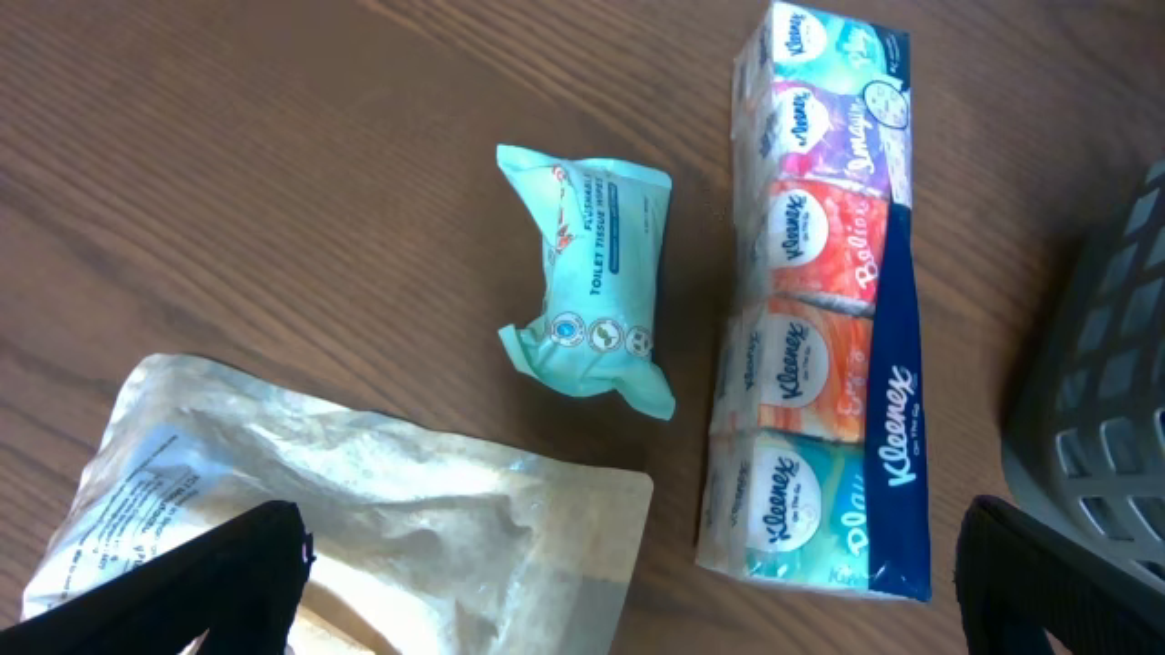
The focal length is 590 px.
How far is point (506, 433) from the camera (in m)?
0.262
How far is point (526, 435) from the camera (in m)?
0.263
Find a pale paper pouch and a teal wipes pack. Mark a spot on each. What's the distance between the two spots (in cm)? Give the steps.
Pale paper pouch: pixel (479, 535), depth: about 23.3 cm
Teal wipes pack: pixel (596, 199), depth: about 25.6 cm
Gap in the image plane: about 14.6 cm
Depth gap = 25.6 - 23.3 = 2.3 cm
Total distance = sqrt(gap in the image plane^2 + depth gap^2) = sqrt(14.6^2 + 2.3^2) = 14.8 cm
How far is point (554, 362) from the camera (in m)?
0.234
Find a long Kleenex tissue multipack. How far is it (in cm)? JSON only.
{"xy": [814, 524], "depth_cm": 20.4}
